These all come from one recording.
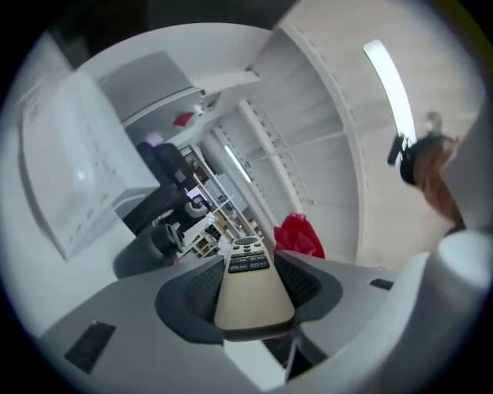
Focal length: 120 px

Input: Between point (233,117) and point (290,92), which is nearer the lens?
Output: Point (290,92).
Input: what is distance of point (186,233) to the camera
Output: Approx. 4.7 ft.
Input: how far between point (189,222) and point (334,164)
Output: Approx. 7.9 ft.
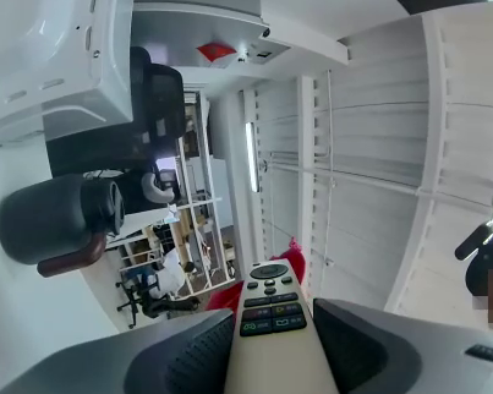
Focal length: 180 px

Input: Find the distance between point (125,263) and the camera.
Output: Approx. 9.7 ft.
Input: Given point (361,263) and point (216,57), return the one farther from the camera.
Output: Point (361,263).
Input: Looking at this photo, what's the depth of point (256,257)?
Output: Approx. 14.4 ft.
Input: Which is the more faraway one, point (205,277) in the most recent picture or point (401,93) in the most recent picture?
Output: Point (205,277) in the most recent picture.
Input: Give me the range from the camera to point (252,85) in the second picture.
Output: Approx. 10.4 ft.
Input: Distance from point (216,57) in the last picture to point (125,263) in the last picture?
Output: Approx. 11.4 ft.
